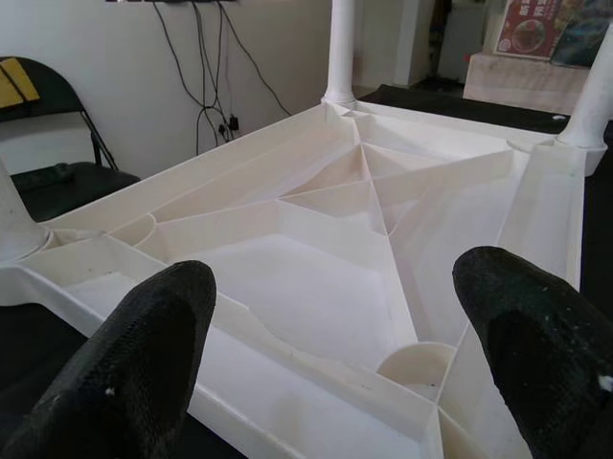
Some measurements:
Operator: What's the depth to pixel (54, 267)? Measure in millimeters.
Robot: roughly 241 mm
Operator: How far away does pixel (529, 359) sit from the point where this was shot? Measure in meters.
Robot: roughly 0.071 m
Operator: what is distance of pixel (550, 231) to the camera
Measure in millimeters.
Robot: roughly 267 mm
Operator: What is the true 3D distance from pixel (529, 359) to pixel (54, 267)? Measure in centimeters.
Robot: roughly 26.0 cm
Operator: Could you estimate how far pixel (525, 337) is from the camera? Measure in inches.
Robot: roughly 2.8 in
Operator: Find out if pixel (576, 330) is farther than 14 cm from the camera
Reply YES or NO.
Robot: NO
